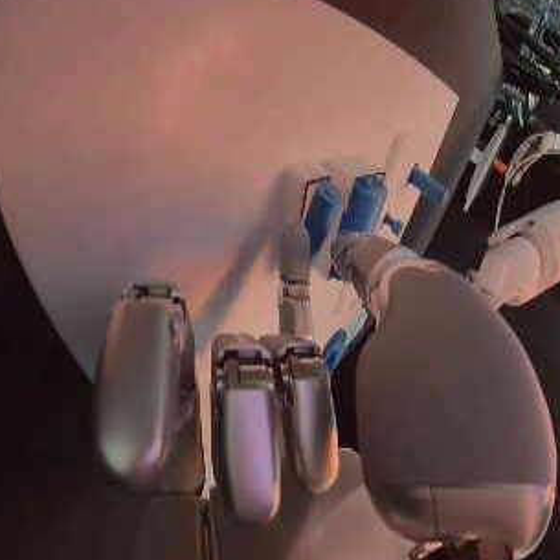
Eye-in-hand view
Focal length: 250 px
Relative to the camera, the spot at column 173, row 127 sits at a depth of 7.7 centimeters.
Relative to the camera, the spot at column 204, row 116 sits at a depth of 8.2 centimeters.
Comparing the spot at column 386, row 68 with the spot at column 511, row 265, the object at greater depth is the spot at column 511, row 265.
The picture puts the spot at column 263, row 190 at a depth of 11.9 centimeters.
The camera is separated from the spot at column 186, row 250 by 10.5 centimeters.
